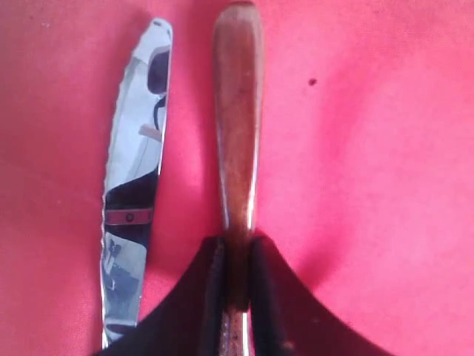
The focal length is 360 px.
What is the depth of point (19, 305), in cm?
12.0
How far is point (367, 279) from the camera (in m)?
0.119
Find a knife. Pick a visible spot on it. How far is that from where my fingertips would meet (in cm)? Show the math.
Where the fingertips would meet: pixel (240, 266), depth: about 12.0 cm
Knife: pixel (133, 193), depth: about 11.2 cm
Forward = object depth - fingertip depth = 11.2 - 12.0 = -0.8 cm
Right of the fingertips: about -3.3 cm
Down from the fingertips: about -2.5 cm
Straight-line distance = sqrt(forward^2 + right^2 + down^2) = sqrt((-0.8)^2 + (-3.3)^2 + (-2.5)^2) = 4.2 cm
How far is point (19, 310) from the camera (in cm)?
12.1
